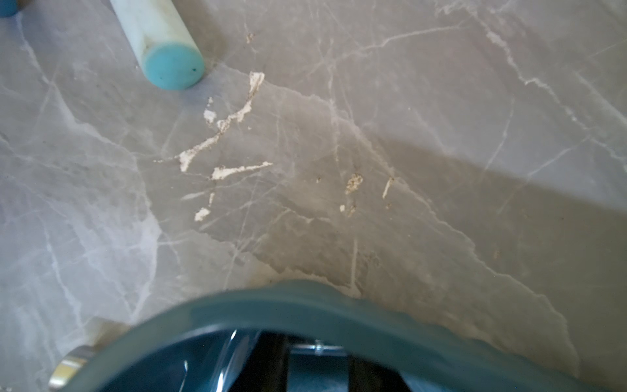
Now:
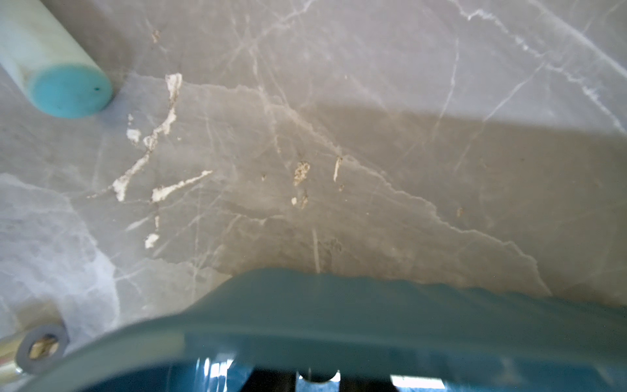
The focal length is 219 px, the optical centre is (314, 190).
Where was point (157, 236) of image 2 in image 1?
[208, 211]
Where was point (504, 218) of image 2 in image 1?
[539, 270]
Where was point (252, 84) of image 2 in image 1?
[325, 96]
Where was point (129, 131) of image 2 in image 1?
[206, 112]
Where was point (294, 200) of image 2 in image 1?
[342, 207]
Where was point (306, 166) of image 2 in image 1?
[359, 178]
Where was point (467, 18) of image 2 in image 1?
[524, 83]
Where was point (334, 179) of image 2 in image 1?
[383, 197]
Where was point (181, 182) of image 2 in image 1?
[242, 167]
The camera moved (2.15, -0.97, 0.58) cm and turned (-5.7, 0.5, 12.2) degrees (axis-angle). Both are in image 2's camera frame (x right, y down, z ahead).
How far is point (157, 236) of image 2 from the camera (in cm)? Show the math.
Same point in image 1: (208, 211)
Lens distortion: small
Corrected for the turn = (208, 211) rotated by (5.7, -0.5, -12.2) degrees = (211, 211)
Shift in x = 211 - 157 = 54 px
Pixels from centre = 211 - 314 = -103 px
Depth = (focal length * move right - pixels from centre * move ahead) / shift = (219 * 2.15 - (-103) * 0.58) / 54 = (470.85 - (-59.74)) / 54 = 530.59 / 54 = 9.8 cm
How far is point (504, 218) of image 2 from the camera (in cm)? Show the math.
Same point in image 1: (539, 270)
Lens distortion: small
Corrected for the turn = (539, 270) rotated by (5.7, -0.5, -12.2) degrees = (540, 199)
Shift in x = 540 - 504 = 36 px
Pixels from centre = 540 - 314 = 226 px
Depth = (focal length * move right - pixels from centre * move ahead) / shift = (219 * 2.15 - 226 * 0.58) / 36 = (470.85 - 131.08) / 36 = 339.77 / 36 = 9.4 cm
